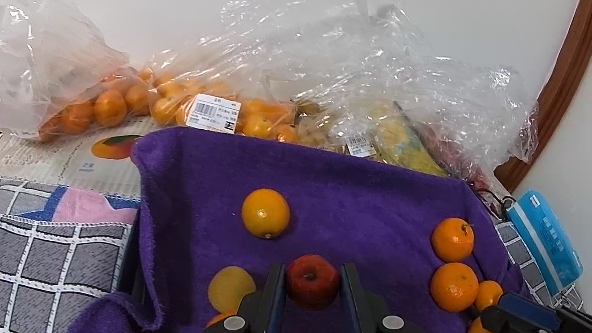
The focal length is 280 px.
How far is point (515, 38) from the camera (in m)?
0.335
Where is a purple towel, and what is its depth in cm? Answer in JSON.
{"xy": [361, 186], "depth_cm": 26.4}
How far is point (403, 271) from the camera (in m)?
0.214
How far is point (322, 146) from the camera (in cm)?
27.5
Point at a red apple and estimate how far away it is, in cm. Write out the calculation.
Pixel: (312, 281)
Endpoints: (313, 254), (313, 309)
Size in pixels = 309 - 254 = 55 px
True size ≈ 2.3 cm
Depth = focal length · true size / size in pixels = 280 · 2.3 / 55 = 11.7 cm
